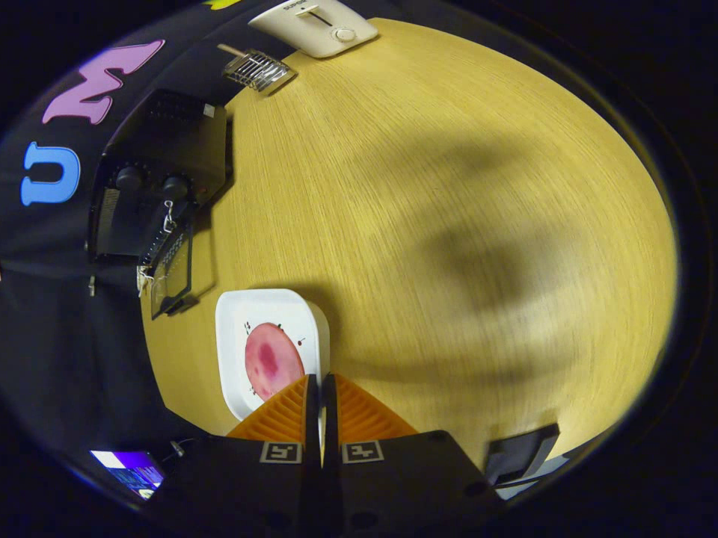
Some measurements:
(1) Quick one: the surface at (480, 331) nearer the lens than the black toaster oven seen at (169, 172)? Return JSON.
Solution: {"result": true}
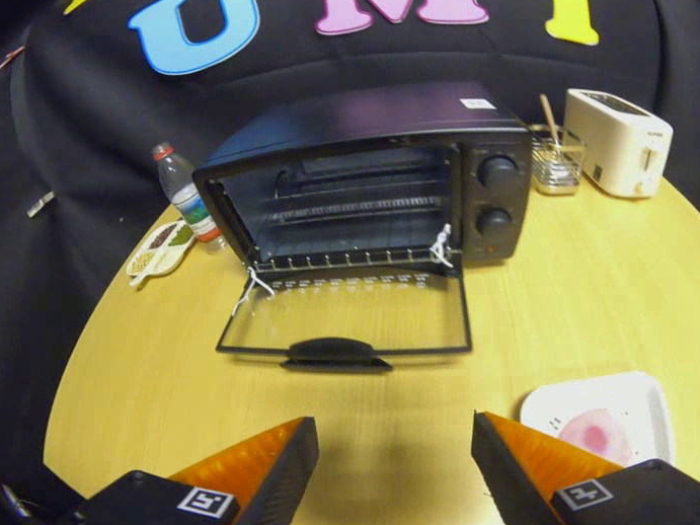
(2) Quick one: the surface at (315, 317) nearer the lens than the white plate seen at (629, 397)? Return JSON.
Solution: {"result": false}
